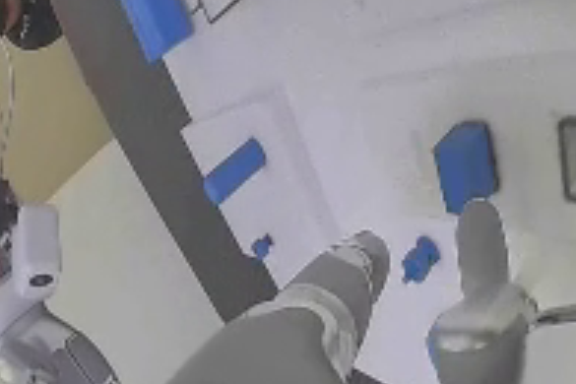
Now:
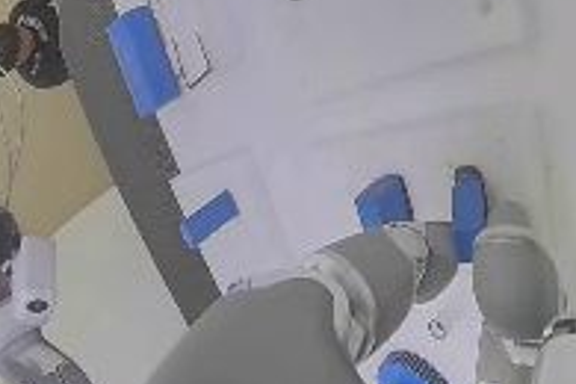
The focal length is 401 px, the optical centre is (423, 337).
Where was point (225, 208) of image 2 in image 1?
[251, 159]
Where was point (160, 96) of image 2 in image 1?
[170, 35]
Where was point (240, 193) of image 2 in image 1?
[270, 141]
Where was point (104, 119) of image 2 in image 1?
[104, 72]
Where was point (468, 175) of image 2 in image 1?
out of view
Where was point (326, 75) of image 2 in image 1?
[395, 0]
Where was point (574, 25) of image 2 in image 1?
out of view
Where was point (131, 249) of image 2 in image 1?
[133, 206]
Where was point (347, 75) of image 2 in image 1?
[424, 0]
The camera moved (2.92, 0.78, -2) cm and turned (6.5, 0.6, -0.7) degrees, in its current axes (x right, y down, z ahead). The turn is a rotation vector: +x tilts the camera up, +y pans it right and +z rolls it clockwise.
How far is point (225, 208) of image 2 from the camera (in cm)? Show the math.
Match in image 1: (251, 159)
Lens distortion: too large to triangulate
Depth: about 23.5 cm
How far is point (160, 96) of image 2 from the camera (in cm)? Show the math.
Match in image 1: (170, 35)
Lens distortion: too large to triangulate
Depth: about 22.1 cm
